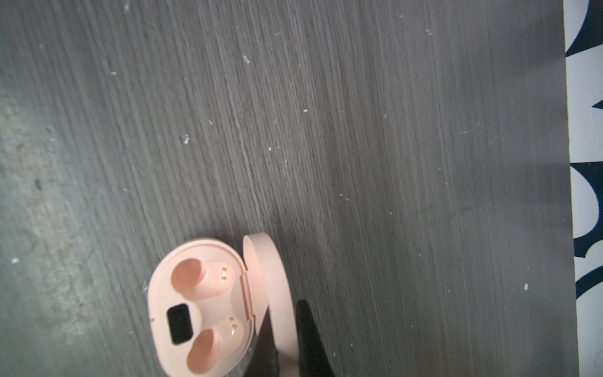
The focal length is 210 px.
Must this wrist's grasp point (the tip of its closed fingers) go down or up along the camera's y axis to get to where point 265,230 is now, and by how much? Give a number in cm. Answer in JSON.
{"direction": "up", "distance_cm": 2.8}

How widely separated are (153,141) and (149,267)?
0.059 metres

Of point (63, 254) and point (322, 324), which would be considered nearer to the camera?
point (63, 254)

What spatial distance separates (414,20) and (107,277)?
0.248 metres

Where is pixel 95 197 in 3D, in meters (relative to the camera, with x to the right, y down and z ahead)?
(-0.090, 0.003, 0.097)

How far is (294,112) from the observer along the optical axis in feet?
0.424

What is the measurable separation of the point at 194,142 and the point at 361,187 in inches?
4.28

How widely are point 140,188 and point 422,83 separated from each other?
202mm

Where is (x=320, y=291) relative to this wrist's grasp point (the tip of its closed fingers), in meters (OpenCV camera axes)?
(0.022, 0.012, 0.045)

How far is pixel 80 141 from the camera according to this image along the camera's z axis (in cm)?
9.5

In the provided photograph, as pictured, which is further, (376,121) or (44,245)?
(376,121)

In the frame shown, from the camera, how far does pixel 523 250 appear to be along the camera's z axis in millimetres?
222

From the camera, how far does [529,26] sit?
0.697 ft

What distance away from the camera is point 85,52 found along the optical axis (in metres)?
0.095

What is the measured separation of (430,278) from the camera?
0.574 feet

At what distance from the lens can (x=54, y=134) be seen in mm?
92

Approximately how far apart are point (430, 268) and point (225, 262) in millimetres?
167

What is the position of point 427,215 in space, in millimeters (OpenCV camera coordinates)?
(111, 19, 171)

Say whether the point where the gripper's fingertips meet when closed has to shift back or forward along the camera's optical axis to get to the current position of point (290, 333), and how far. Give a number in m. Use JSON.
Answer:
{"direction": "back", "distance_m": 0.024}

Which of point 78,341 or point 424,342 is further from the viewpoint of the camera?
point 424,342

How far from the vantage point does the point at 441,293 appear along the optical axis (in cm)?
18.0

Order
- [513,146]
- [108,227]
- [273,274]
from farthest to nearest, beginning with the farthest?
[513,146] > [108,227] > [273,274]

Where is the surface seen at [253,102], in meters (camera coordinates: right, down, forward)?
(-0.021, -0.046, 0.121)

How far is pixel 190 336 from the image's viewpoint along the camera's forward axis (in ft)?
0.300

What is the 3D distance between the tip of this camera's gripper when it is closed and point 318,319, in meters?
0.058

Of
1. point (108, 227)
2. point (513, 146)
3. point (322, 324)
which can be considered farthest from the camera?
point (513, 146)

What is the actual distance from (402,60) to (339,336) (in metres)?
0.191
